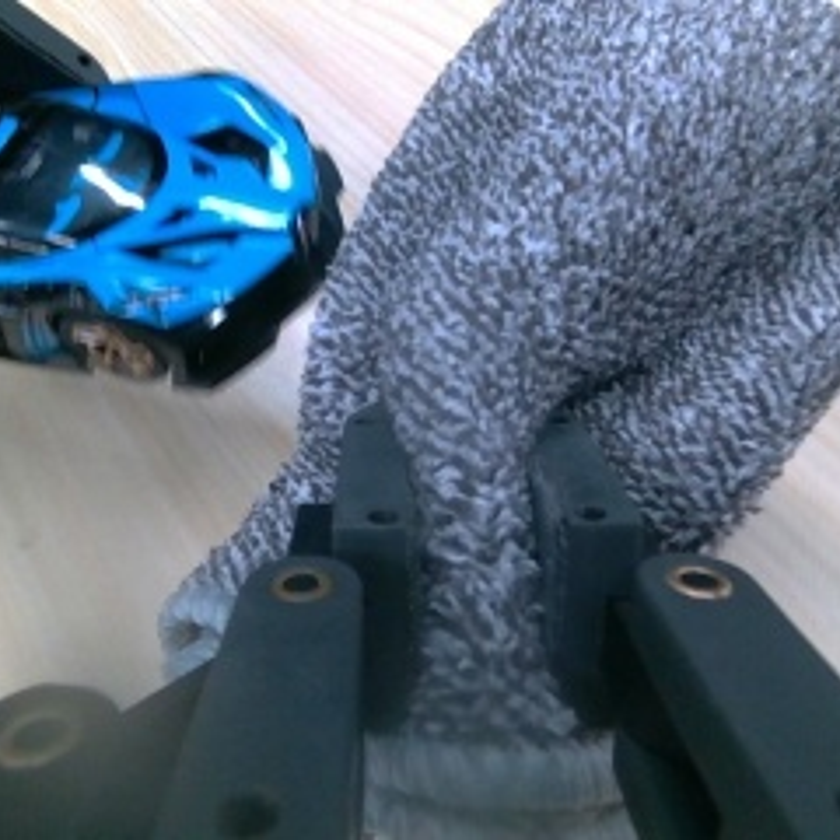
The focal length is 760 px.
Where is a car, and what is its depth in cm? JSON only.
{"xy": [106, 215], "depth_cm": 14.6}
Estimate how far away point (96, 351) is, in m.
0.146
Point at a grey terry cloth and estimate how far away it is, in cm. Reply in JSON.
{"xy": [677, 215], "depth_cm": 9.1}
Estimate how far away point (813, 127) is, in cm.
9.1
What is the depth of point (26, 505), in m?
0.217
